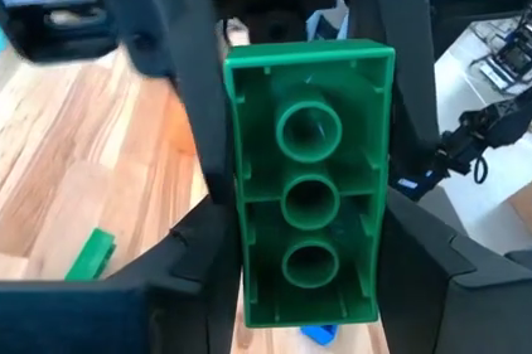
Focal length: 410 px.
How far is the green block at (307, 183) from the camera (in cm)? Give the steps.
Physical size ≈ 3.1 cm
Edges: (237, 187), (385, 179)
Size in the image = sqrt((385 - 237)^2 + (187 - 179)^2) = 148 px
Distance = focal length * physical size / size in the image = 410 * 3.1 / 148 = 8.6 cm
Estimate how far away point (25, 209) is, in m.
0.364
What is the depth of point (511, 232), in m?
2.790
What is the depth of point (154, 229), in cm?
41.5
